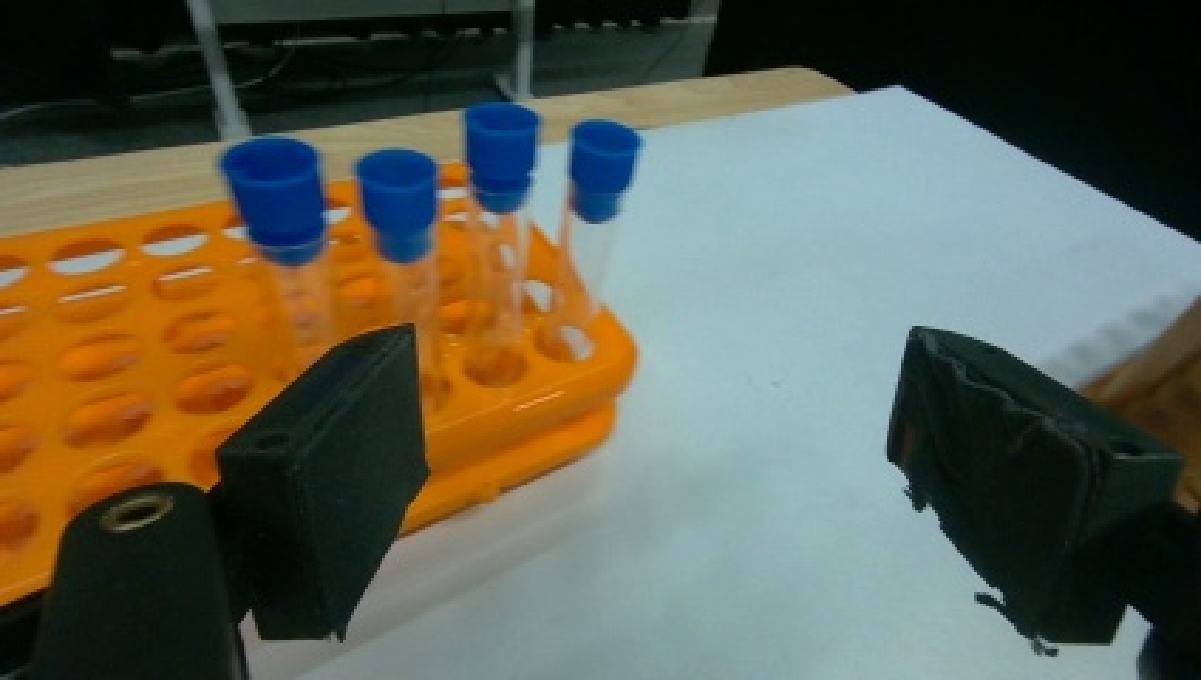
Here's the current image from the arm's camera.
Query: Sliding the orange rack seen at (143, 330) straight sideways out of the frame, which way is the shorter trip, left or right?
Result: left
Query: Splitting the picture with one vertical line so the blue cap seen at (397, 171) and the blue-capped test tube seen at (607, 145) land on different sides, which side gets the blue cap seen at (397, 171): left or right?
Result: left
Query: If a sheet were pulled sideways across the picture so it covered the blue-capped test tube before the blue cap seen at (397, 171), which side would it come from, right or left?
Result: right
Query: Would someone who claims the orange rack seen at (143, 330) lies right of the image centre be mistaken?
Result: yes
